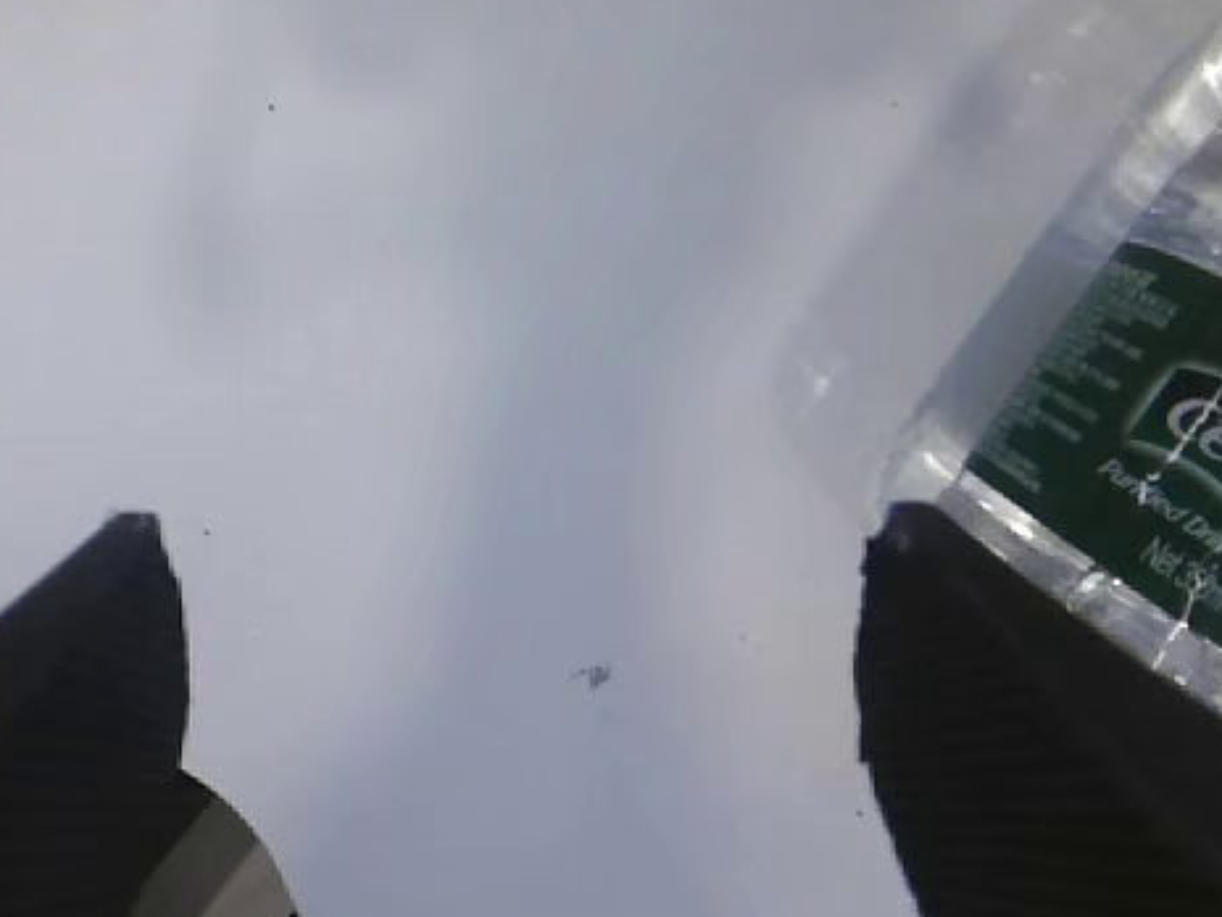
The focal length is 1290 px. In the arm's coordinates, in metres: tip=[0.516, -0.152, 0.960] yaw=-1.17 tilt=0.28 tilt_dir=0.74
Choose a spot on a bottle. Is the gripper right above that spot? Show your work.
Bottle: at (1165, 475)
Going straight down, the gripper lands at: (569, 265)
Offset right in the image ≈ 0.104 m
Offset up in the image ≈ -0.026 m
Image right, in the arm's axes = (cos(yaw), sin(yaw)) = (cos(-1.17), sin(-1.17)) = (0.390, -0.921)
Image up, in the arm's axes = (-sin(yaw), cos(yaw)) = (0.921, 0.390)
Move = offset right × image right + offset up × image up = 0.104 × (0.390, -0.921) + (-0.026) × (0.921, 0.390) = (0.017, -0.106) m
Target = tip + move = (0.516, -0.152) + (0.017, -0.106) = (0.533, -0.258) m
Distance to move = √(0.017² + (-0.106)²) = 0.107 m
Lined up (within 0.02 m)? 0.107 ≥ 0.02, so no
